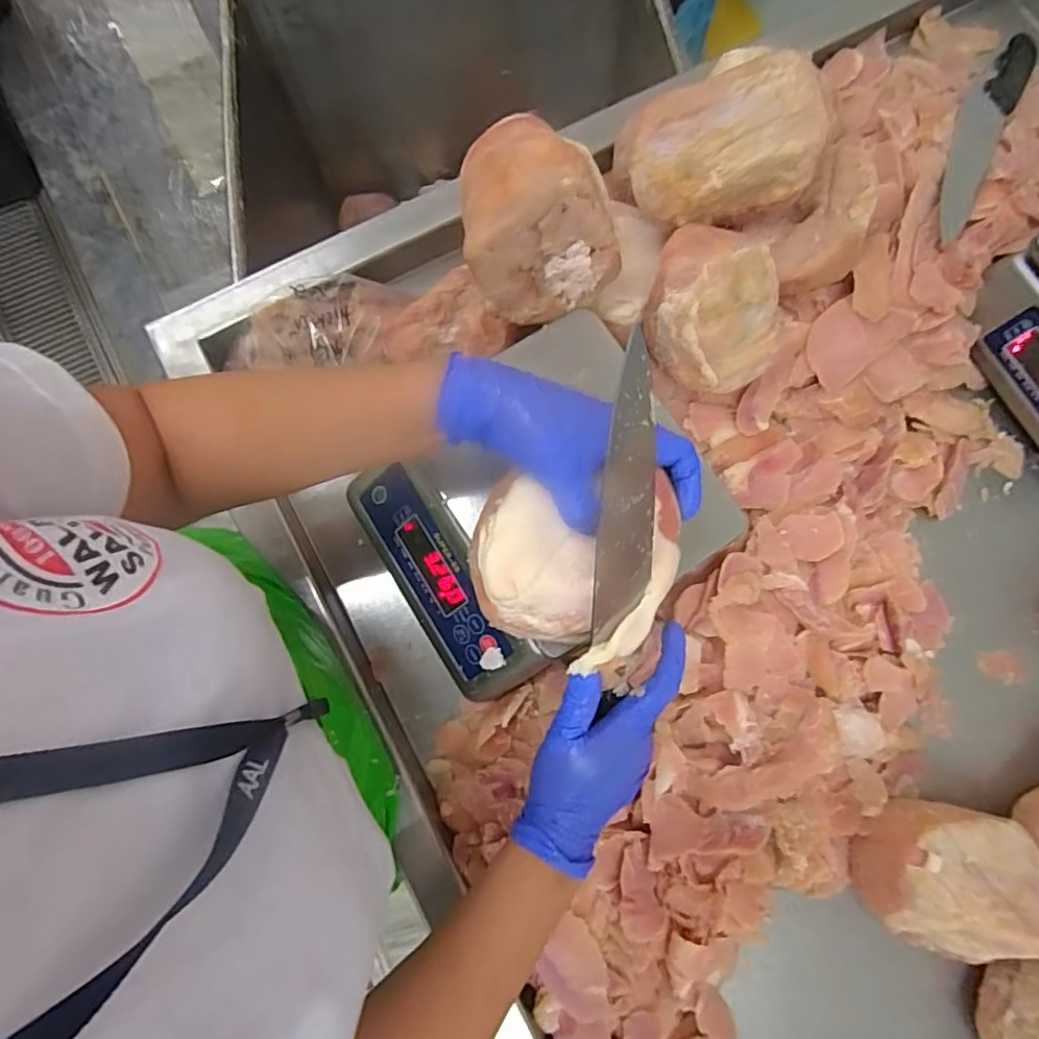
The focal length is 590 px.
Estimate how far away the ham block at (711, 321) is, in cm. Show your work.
Endpoints: (709, 225), (709, 397)
Physical span ≈ 14.6 cm
Apparent span = 397 - 225 = 172 px
Distance from the camera = focal length × physical span / apparent span = 590 × 14.6 / 172 = 50.1 cm
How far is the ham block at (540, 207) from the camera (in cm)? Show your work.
Endpoints: (531, 113), (531, 326)
Physical span ≈ 16.4 cm
Apparent span = 326 - 113 = 213 px
Distance from the camera = focal length × physical span / apparent span = 590 × 16.4 / 213 = 45.4 cm
